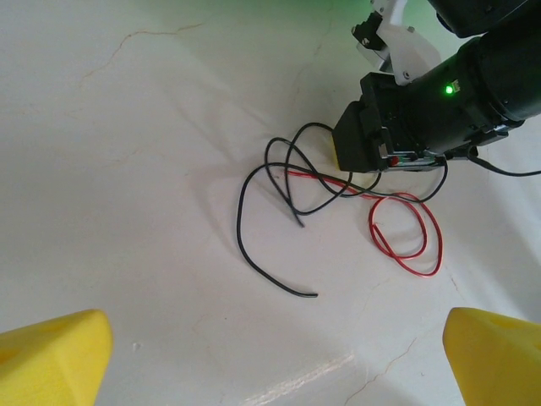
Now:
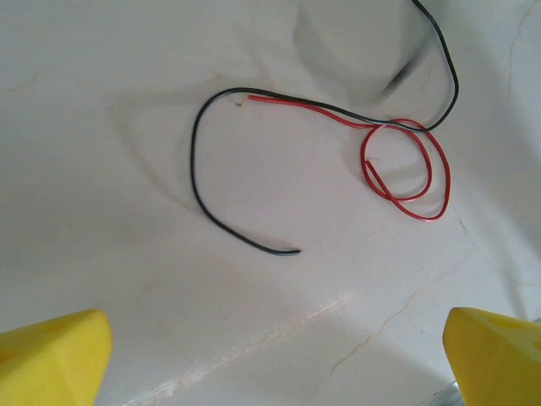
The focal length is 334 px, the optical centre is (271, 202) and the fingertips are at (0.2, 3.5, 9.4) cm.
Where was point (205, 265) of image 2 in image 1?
[245, 301]
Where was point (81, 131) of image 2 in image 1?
[163, 191]
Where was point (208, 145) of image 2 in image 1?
[251, 206]
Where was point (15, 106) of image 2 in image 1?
[120, 172]
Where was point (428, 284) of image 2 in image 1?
[426, 332]
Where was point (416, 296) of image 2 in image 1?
[416, 342]
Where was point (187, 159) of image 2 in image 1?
[236, 215]
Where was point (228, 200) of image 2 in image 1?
[264, 250]
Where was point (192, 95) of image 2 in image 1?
[242, 167]
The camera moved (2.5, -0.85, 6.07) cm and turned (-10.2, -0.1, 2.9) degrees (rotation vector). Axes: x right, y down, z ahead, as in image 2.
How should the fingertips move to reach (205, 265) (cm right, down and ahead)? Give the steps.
Match in image 1: (245, 301)
Lens distortion: small
With the camera's turn undone = (245, 301) rotated by (10.2, 0.1, -2.9) degrees = (250, 240)
Shift in x = 250 - 205 = 45 px
Pixels from centre = 250 - 271 = -21 px
Depth = (focal length · move right - pixels from centre · move ahead) / shift = (334 · 2.5 - (-21) · 6.07) / 45 = (835 - (-127.47)) / 45 = 962.47 / 45 = 21.4 cm
Right of the camera = (x - centre x) · depth / focal length = (205 - 271) · 21.4 / 334 = -4.2 cm
Down from the camera = (y - centre y) · depth / focal length = (265 - 202) · 21.4 / 334 = 4.0 cm
Offset = (right, down, depth) - fingertips = (-4.2, 4.0, 21.4) - (0.2, 3.5, 9.4) = (-4.4, 0.5, 12.0) cm
Would closing now pinch that exact spot? no
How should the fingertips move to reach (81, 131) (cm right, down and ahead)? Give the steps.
Match in image 1: (163, 191)
Lens distortion: small
With the camera's turn undone = (163, 191) rotated by (10.2, 0.1, -2.9) degrees = (159, 136)
Shift in x = 159 - 81 = 78 px
Pixels from centre = 159 - 271 = -112 px
Depth = (focal length · move right - pixels from centre · move ahead) / shift = (334 · 2.5 - (-112) · 6.07) / 78 = (835 - (-679.84)) / 78 = 1514.84 / 78 = 19.4 cm
Right of the camera = (x - centre x) · depth / focal length = (81 - 271) · 19.4 / 334 = -11.0 cm
Down from the camera = (y - centre y) · depth / focal length = (131 - 202) · 19.4 / 334 = -4.1 cm
Offset = (right, down, depth) - fingertips = (-11.0, -4.1, 19.4) - (0.2, 3.5, 9.4) = (-11.2, -7.6, 10.0) cm
Would closing now pinch that exact spot? no
